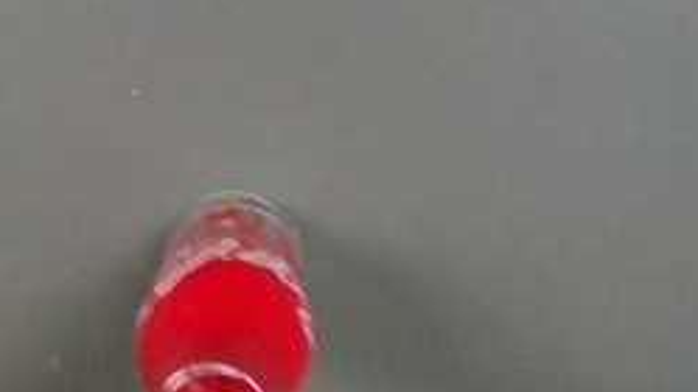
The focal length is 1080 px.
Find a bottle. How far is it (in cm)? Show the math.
Location: (225, 334)
Endpoints: (138, 350), (312, 350)
Span in pixels = 312 - 138 = 174 px
Real span ≈ 4.9 cm
Distance from the camera = focal length * real span / span in pixels = 1080 * 4.9 / 174 = 30.4 cm
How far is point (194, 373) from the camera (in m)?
0.264
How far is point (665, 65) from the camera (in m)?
0.410
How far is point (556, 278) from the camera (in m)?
0.419
